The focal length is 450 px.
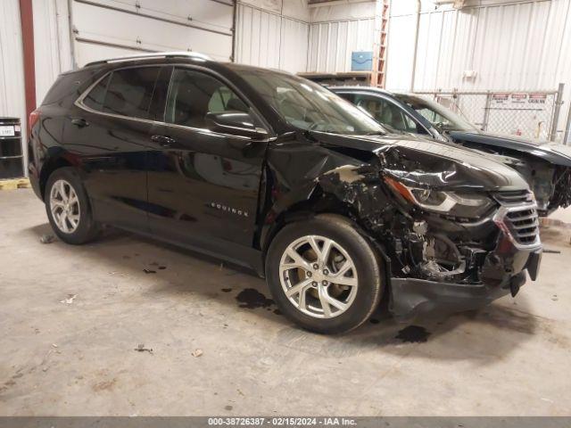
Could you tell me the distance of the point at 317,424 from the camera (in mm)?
1940

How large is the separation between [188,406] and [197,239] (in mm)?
1332

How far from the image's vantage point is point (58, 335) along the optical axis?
8.34 feet

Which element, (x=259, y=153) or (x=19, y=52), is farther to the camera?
(x=19, y=52)

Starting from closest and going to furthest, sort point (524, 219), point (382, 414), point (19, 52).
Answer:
point (382, 414)
point (524, 219)
point (19, 52)

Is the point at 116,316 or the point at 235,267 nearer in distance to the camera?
the point at 116,316

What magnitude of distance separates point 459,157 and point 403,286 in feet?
2.64

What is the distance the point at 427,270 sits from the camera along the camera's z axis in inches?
92.7

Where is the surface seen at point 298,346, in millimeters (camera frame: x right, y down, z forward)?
(74, 755, 2559)

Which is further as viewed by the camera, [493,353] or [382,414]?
[493,353]

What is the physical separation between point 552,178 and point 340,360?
3.85 m

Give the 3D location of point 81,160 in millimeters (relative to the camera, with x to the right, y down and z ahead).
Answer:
(-1687, -447, 3717)

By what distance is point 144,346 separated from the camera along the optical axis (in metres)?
2.47

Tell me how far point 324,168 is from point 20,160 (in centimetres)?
673

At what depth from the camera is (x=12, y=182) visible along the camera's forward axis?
6.92m

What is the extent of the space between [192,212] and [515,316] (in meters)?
2.34

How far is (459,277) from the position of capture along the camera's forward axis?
234cm

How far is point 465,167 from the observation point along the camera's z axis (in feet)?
7.85

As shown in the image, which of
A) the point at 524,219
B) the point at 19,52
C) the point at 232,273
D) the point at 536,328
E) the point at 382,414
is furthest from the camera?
the point at 19,52

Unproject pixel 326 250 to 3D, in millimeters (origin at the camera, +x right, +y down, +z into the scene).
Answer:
(229, 204, 2535)

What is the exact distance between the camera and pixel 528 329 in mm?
2924

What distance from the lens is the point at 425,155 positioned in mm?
2441

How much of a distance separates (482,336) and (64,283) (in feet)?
9.48
